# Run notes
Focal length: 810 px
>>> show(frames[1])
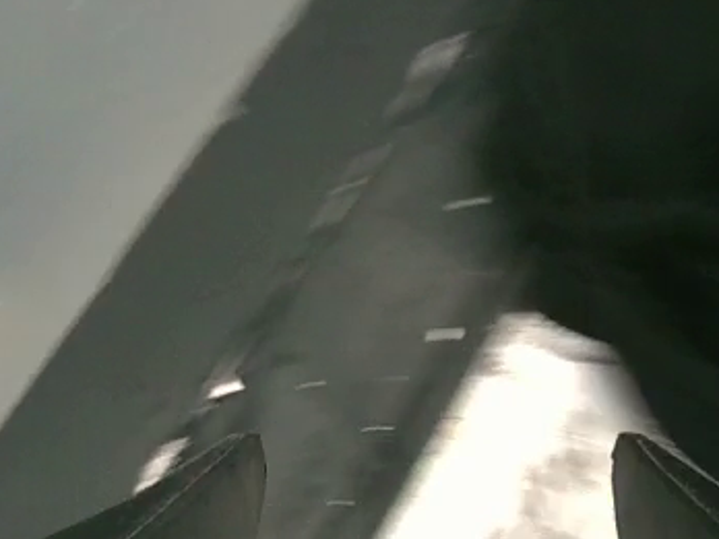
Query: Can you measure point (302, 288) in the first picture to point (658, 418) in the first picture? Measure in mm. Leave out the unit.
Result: 135
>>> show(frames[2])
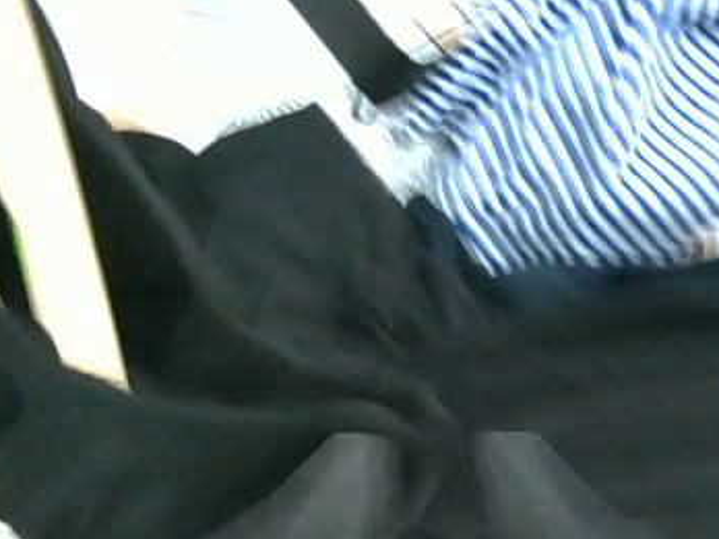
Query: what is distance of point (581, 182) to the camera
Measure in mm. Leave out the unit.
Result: 443
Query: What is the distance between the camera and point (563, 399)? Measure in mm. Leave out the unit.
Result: 263
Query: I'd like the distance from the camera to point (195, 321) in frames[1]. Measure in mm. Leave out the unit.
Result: 297
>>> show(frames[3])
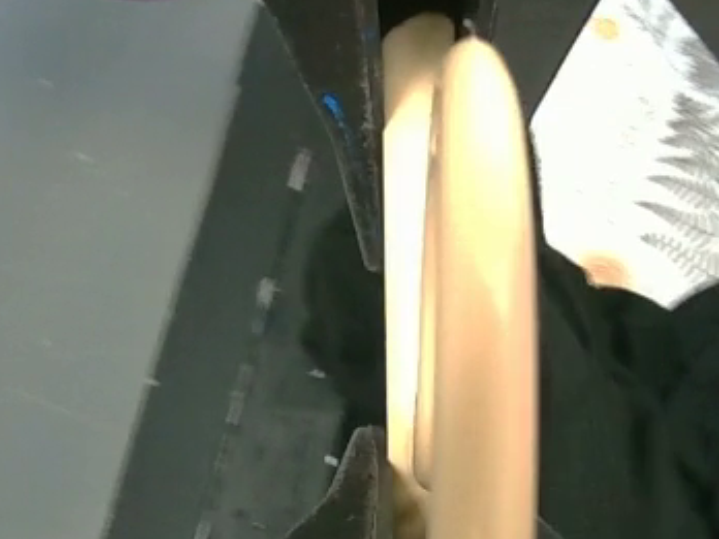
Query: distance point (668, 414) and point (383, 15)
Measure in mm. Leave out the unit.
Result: 334
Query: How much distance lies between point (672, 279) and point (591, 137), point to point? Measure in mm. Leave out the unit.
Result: 104
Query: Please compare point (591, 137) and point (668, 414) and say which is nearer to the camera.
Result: point (668, 414)
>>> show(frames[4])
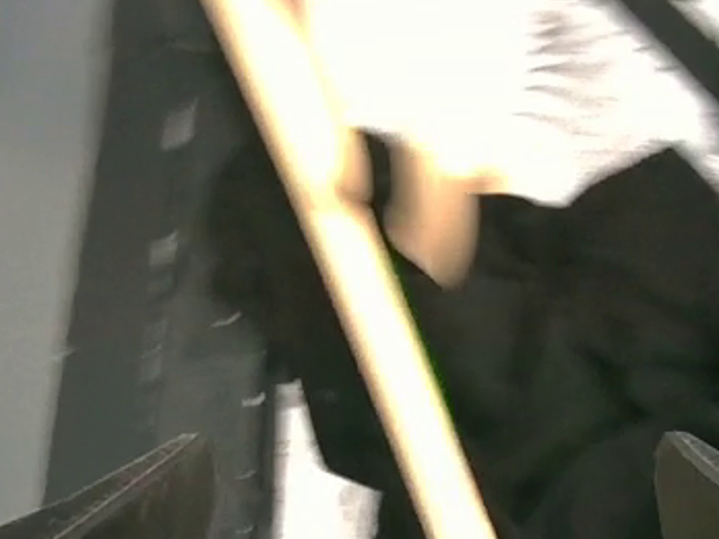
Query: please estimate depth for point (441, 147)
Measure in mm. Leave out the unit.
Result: 504
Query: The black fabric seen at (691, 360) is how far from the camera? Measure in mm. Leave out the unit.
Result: 425
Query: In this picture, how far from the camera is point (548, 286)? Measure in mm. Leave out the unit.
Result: 454
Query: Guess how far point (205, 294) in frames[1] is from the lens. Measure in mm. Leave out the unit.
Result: 299
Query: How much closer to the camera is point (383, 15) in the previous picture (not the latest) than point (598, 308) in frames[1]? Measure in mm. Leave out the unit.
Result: 137
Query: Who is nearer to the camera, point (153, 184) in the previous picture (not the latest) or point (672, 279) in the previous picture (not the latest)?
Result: point (672, 279) in the previous picture (not the latest)
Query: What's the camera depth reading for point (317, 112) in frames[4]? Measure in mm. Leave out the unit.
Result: 212
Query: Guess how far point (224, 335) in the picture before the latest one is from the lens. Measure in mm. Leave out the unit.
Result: 485
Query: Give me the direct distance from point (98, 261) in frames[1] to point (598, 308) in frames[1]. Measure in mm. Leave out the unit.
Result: 180
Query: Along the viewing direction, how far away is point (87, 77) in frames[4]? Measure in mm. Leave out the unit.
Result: 551
